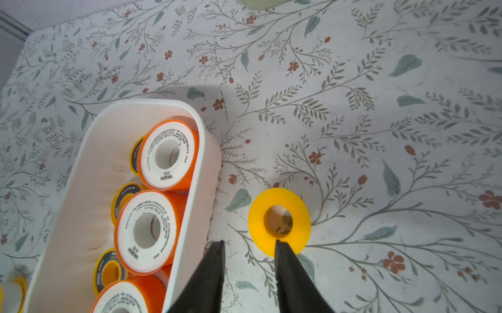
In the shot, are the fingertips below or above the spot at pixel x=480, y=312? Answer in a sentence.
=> The fingertips appear above the spot at pixel x=480, y=312 in the shot.
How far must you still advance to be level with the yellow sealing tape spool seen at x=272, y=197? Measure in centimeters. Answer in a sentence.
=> Along where the gripper points, the separation between its tips and the yellow sealing tape spool seen at x=272, y=197 is 7.2 centimeters.
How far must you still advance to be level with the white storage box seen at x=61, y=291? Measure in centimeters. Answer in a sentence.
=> Along where the gripper points, the separation between its tips and the white storage box seen at x=61, y=291 is 4.2 centimeters.
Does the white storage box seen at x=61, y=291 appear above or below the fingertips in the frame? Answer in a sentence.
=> In the frame, the white storage box seen at x=61, y=291 is below the fingertips.
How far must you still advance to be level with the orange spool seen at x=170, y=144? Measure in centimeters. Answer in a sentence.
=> Along where the gripper points, the separation between its tips and the orange spool seen at x=170, y=144 is 11.5 centimeters.
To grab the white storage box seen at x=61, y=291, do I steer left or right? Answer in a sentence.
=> To line up with the white storage box seen at x=61, y=291, the gripper must shift left.
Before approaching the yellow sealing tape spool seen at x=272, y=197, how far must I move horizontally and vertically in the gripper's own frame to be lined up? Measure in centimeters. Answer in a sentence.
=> The sideways and vertical offset from the gripper's axis to the yellow sealing tape spool seen at x=272, y=197 is 2.2 centimeters right and 2.4 centimeters down.
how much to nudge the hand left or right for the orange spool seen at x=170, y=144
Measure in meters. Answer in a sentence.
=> I need to move sideways to line up with the orange spool seen at x=170, y=144, and the move is 0.088 meters left.
